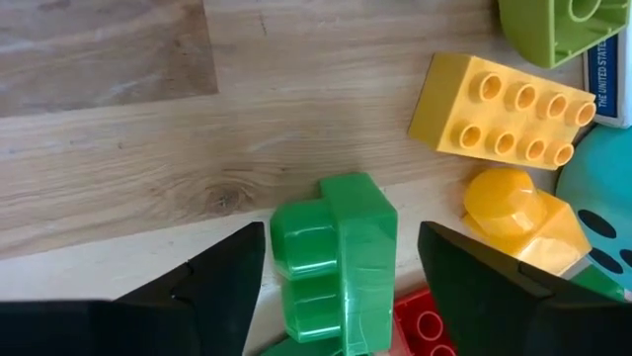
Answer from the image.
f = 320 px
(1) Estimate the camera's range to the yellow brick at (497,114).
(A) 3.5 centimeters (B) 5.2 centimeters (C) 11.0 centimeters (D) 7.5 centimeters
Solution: C
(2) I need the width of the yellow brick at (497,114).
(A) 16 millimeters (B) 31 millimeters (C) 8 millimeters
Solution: B
